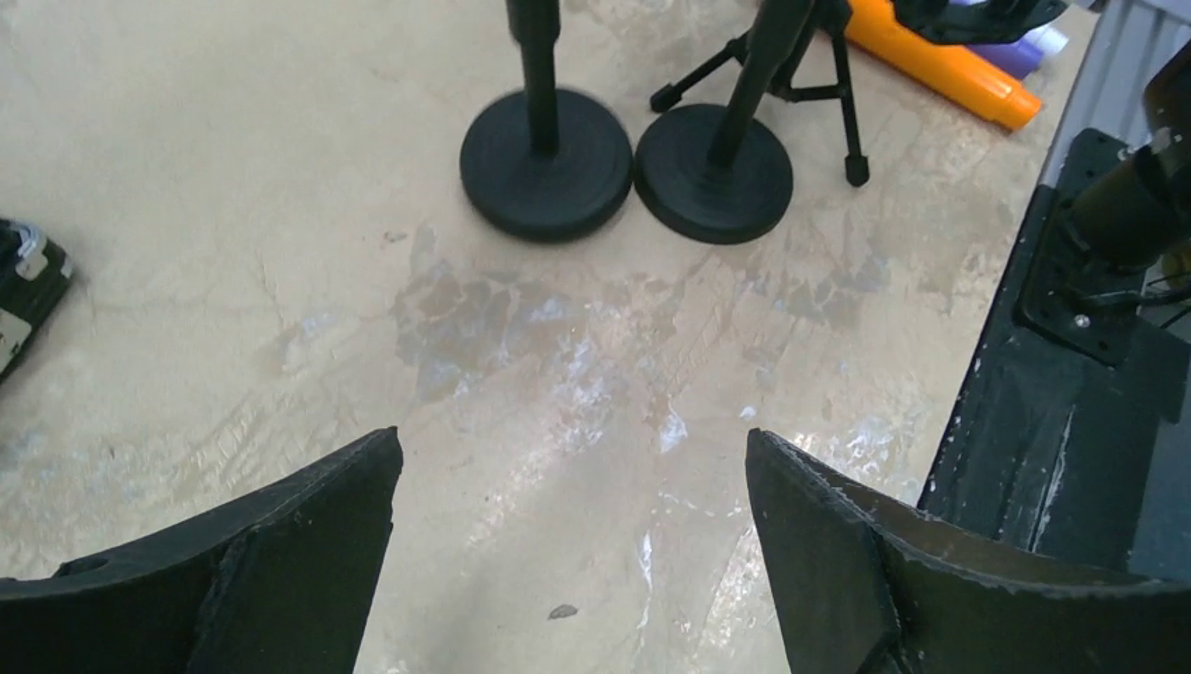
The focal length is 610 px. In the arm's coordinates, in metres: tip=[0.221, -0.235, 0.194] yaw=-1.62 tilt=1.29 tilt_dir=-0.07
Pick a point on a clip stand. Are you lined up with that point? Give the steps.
Clip stand: pixel (548, 150)
Where the gripper would land if lowered vertically: (556, 539)
Gap right in the image ≈ -0.015 m
Gap up in the image ≈ 0.227 m
Image right, in the arm's axes = (cos(yaw), sin(yaw)) = (cos(-1.62), sin(-1.62)) = (-0.049, -0.999)
Image up, in the arm's axes = (-sin(yaw), cos(yaw)) = (0.999, -0.049)
Move = gap right · image right + gap up · image up = -0.015 · (-0.049, -0.999) + 0.227 · (0.999, -0.049) = (0.228, 0.004) m
Target = tip + move = (0.221, -0.235) + (0.228, 0.004) = (0.449, -0.231) m
Distance to move = √(0.228² + 0.004²) = 0.228 m
Lined up (within 0.02 m)? 0.228 ≥ 0.02, so no
